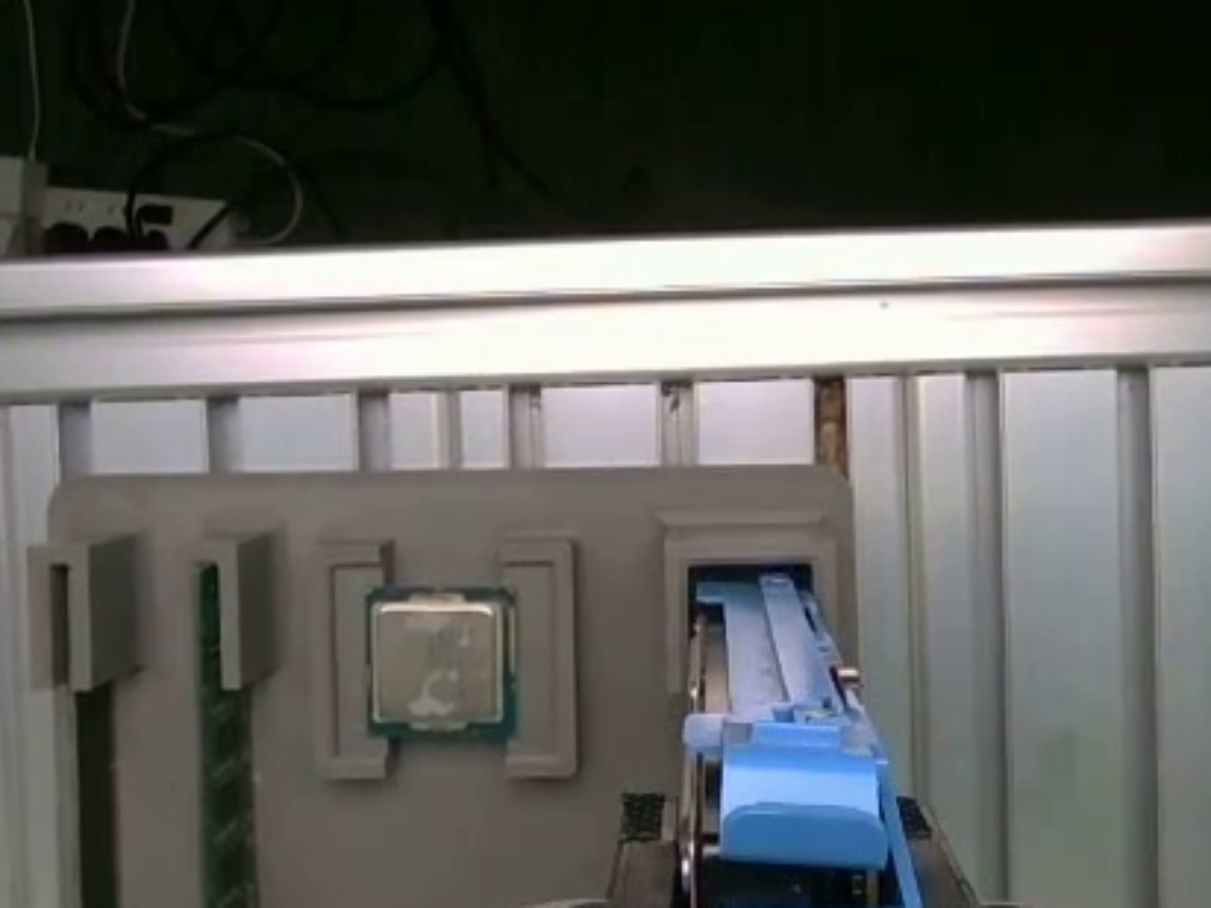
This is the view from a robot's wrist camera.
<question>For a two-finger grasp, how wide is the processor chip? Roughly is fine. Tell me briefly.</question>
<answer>4 cm, roughly.</answer>
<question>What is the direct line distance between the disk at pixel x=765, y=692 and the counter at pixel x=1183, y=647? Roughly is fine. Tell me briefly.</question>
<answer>Just about 17 cm.</answer>
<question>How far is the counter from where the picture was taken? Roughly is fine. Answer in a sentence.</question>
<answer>Its depth is about 31 cm.</answer>
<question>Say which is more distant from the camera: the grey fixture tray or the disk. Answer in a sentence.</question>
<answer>The grey fixture tray is farther.</answer>
